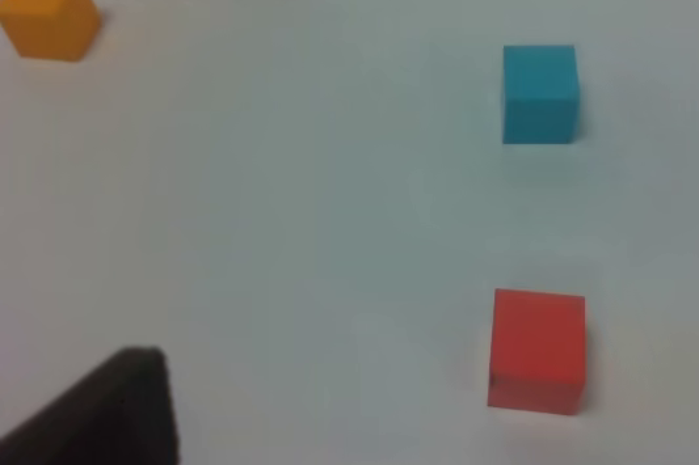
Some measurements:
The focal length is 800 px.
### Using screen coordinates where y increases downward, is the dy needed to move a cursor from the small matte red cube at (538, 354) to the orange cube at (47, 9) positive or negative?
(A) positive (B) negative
(B)

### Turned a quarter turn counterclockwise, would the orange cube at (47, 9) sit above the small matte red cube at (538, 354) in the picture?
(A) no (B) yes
(A)

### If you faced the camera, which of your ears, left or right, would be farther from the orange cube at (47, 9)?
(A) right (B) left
(B)

